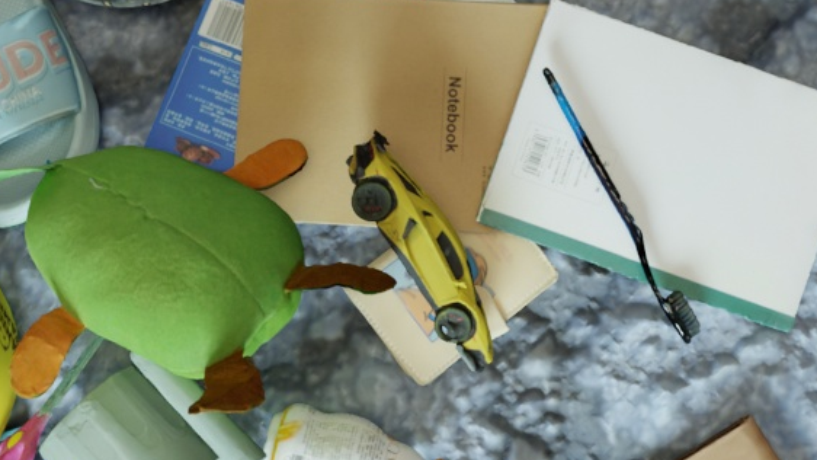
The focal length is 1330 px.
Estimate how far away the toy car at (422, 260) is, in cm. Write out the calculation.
Endpoints: (355, 144), (494, 358)
Real size: about 15.2 cm
Size in the image = sqrt((494 - 355)^2 + (358 - 144)^2) = 255 px
Distance = focal length * real size / size in the image = 1330 * 15.2 / 255 = 79.3 cm
